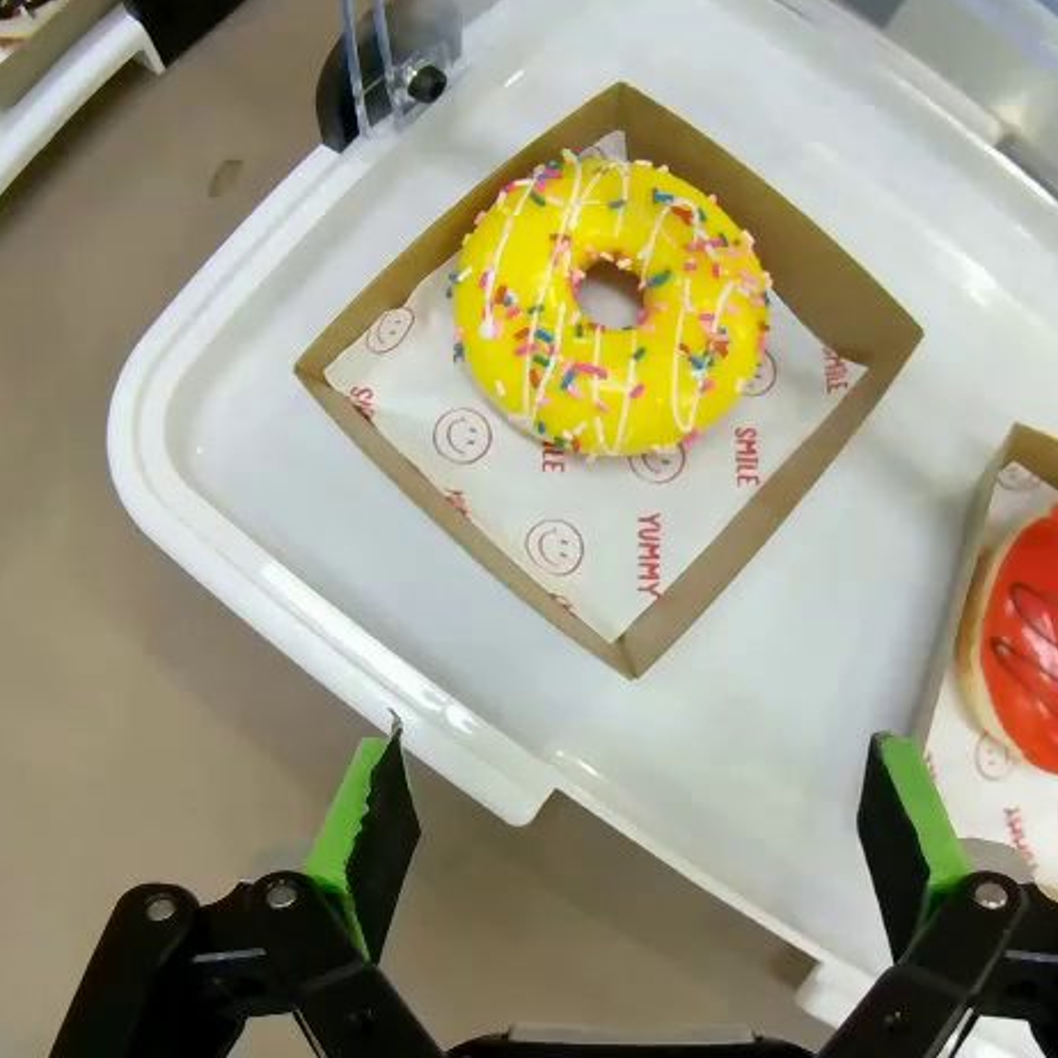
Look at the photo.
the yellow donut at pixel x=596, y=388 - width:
0.090 m.
